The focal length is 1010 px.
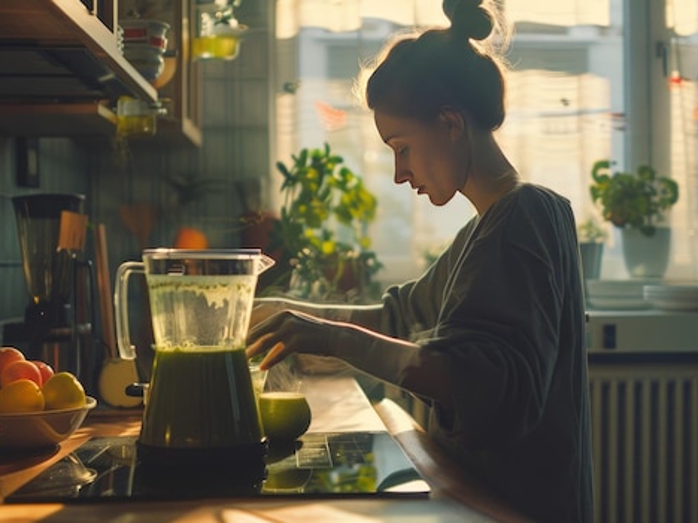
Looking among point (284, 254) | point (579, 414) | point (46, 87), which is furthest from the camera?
point (284, 254)

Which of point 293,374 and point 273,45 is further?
point 273,45

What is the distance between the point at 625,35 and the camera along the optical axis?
2998 mm

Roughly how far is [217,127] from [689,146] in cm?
136

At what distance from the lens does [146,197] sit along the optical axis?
2.82 m

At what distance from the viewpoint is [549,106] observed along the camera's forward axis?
2887 millimetres

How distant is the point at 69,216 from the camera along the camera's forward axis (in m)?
1.70

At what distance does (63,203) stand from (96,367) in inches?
11.4

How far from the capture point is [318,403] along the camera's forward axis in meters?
1.71

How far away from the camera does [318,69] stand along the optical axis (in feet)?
9.40

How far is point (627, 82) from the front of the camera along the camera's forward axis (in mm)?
2994

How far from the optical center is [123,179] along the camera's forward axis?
2.82 meters

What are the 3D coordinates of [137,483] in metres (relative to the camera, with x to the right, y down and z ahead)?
(-0.21, 0.23, 1.03)

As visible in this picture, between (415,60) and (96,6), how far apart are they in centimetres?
44

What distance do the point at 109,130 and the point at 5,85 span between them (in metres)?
0.50

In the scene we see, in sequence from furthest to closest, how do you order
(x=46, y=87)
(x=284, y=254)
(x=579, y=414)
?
1. (x=284, y=254)
2. (x=46, y=87)
3. (x=579, y=414)

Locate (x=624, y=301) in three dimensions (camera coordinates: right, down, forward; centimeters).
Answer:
(75, 11, 275)

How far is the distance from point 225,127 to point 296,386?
4.16 ft

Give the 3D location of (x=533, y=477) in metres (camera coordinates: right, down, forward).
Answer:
(0.24, 0.28, 1.31)

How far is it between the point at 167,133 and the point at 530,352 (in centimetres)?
138

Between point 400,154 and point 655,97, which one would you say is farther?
point 655,97

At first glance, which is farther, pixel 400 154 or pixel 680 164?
pixel 680 164

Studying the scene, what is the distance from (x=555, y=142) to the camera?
288 centimetres
